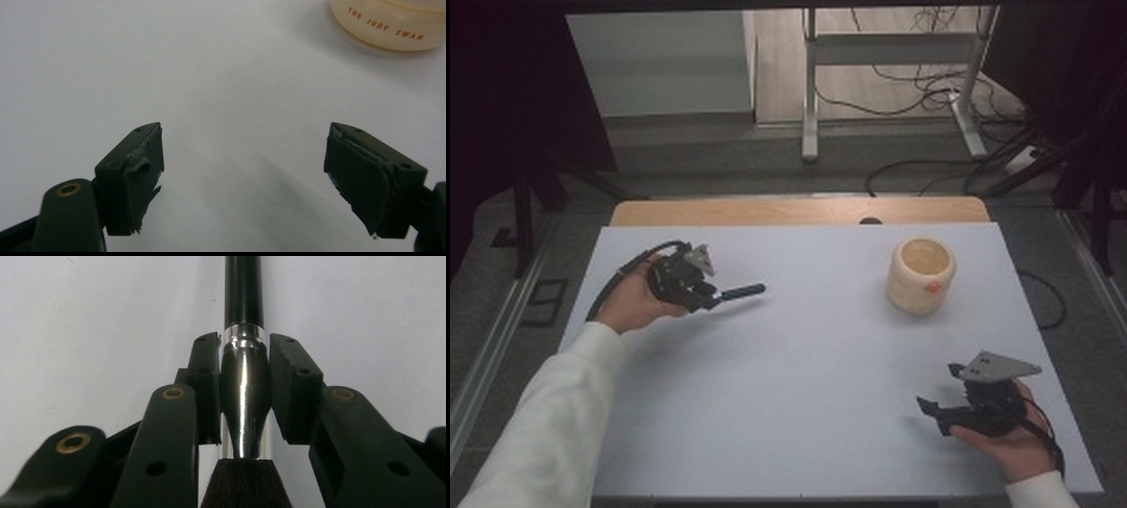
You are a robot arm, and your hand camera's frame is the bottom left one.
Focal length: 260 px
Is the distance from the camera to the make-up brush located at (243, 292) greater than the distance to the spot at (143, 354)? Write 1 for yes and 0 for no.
0

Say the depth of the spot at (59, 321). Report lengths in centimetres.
~17.0 cm

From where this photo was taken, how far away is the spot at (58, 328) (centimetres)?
~17.0 cm

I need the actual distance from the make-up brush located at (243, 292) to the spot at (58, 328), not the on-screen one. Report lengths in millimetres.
~131 mm

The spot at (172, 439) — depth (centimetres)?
~6.3 cm

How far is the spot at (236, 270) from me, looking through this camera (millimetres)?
~116 mm

